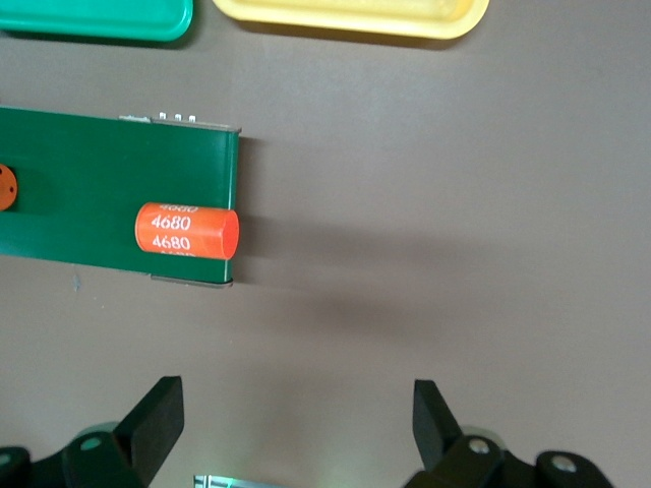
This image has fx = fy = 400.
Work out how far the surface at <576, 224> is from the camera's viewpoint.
0.422 m
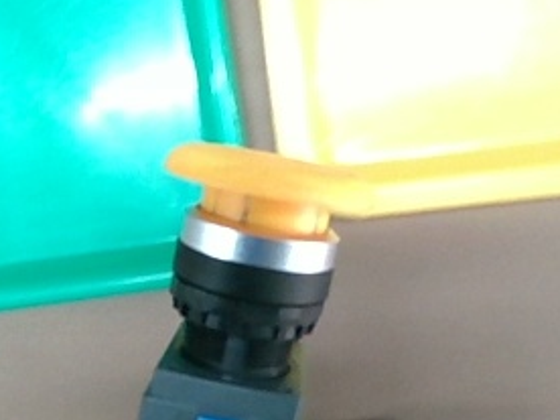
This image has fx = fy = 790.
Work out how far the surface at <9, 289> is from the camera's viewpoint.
0.379 m
